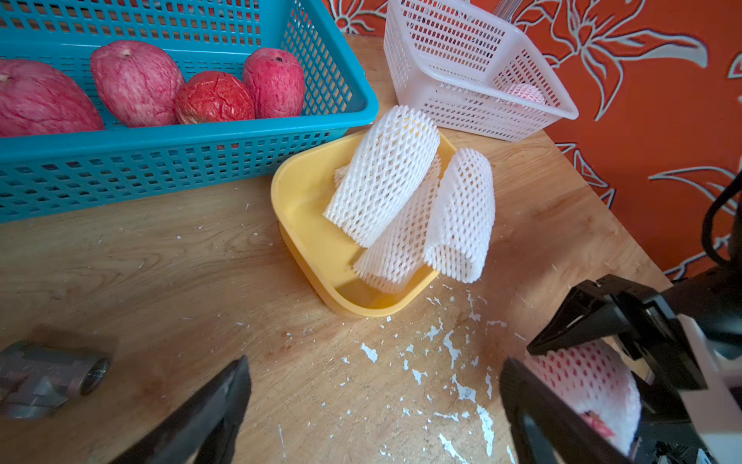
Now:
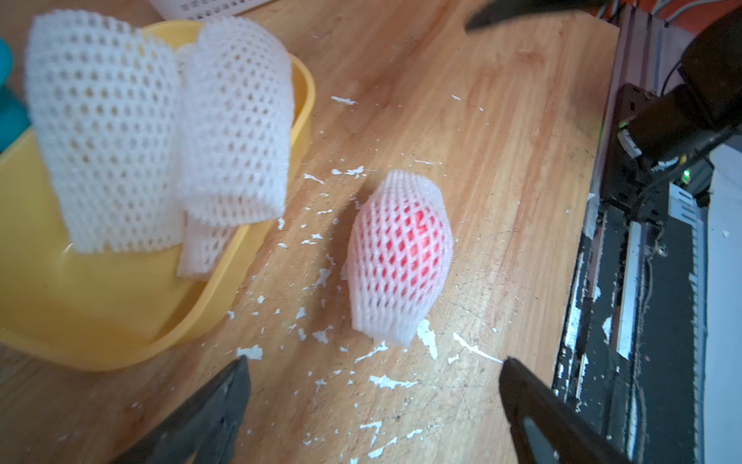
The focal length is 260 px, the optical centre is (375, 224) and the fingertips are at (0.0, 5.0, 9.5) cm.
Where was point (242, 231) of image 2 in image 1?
[434, 274]
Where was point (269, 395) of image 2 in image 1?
[370, 394]
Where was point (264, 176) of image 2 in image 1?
[476, 249]
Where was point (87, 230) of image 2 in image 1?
[343, 210]
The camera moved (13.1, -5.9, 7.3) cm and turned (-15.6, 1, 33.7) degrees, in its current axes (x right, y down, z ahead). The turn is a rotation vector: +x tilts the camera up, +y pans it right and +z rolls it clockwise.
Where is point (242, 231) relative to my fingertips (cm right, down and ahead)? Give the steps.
Match in image 1: (434, 274)
Lens distortion: small
With the camera's turn undone = (434, 274) rotated by (15.6, -1, -33.7) degrees = (427, 167)
Parallax in x = 427 - 242 = 185 px
Pixels from centre = 427 - 375 = 52 px
Depth = (focal length * move right - pixels from centre * move ahead) / parallax = (260 * 13.1 - 52 * 7.3) / 185 = (3406 - 379.6) / 185 = 3026.4 / 185 = 16.4 cm
Right of the camera = (x - centre x) * depth / focal length = (242 - 375) * 16.4 / 260 = -8.4 cm
Down from the camera = (y - centre y) * depth / focal length = (231 - 224) * 16.4 / 260 = 0.4 cm
From the fingertips = (right, down, depth) - fingertips = (-8.4, 0.4, 16.4) - (0.0, 5.0, 9.5) = (-8.4, -4.6, 6.9) cm
Between the fingers? no
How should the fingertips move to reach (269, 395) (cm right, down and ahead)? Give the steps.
Match in image 1: (370, 394)
Lens distortion: small
With the camera's turn undone = (370, 394) rotated by (15.6, -1, -33.7) degrees = (432, 289)
Parallax in x = 432 - 269 = 163 px
Pixels from centre = 432 - 375 = 57 px
Depth = (focal length * move right - pixels from centre * move ahead) / parallax = (260 * 13.1 - 57 * 7.3) / 163 = (3406 - 416.1) / 163 = 2989.9 / 163 = 18.3 cm
Right of the camera ≈ -7.5 cm
Down from the camera ≈ 11.3 cm
From the fingertips = (right, down, depth) - fingertips = (-7.5, 11.3, 18.3) - (0.0, 5.0, 9.5) = (-7.5, 6.3, 8.8) cm
Between the fingers? no
